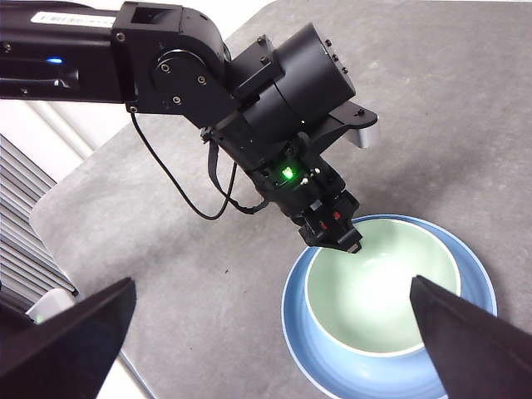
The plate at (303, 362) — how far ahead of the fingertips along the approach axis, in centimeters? 17.2 centimeters or so.
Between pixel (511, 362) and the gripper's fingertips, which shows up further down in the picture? In the picture, pixel (511, 362) appears further down.
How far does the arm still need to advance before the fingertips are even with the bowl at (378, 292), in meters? 0.223 meters from the fingertips.
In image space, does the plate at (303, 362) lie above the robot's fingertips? No.
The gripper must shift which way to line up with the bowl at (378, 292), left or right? I'm going with right.
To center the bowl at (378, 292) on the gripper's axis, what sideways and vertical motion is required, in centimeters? The gripper should go 10.9 centimeters right and 15.9 centimeters down.
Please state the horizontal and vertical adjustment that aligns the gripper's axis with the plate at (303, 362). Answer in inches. Move 1.1 inches right and 7.9 inches down.
